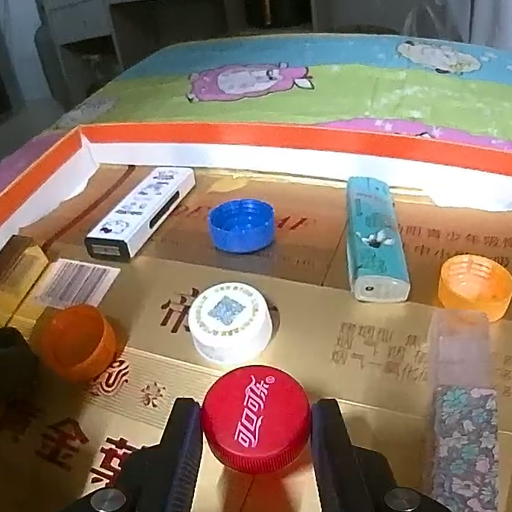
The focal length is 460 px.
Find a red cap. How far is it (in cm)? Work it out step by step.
Location: (257, 428)
Edges: (256, 365), (256, 475)
Apparent span = 475 - 365 = 110 px
True span ≈ 3.0 cm
Distance = focal length · true span / apparent span = 460 · 3.0 / 110 = 12.5 cm
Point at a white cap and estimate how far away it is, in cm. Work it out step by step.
Location: (229, 331)
Edges: (191, 337), (270, 312)
Apparent span = √((270 - 191)² + (337 - 312)²) = 83 px
True span ≈ 2.9 cm
Distance = focal length · true span / apparent span = 460 · 2.9 / 83 = 16.1 cm
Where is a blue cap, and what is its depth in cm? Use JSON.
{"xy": [240, 224], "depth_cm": 21.7}
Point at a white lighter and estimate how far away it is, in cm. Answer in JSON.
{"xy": [142, 213], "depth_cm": 22.0}
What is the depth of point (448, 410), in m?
0.124
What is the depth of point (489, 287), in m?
0.161
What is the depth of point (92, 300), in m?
0.197
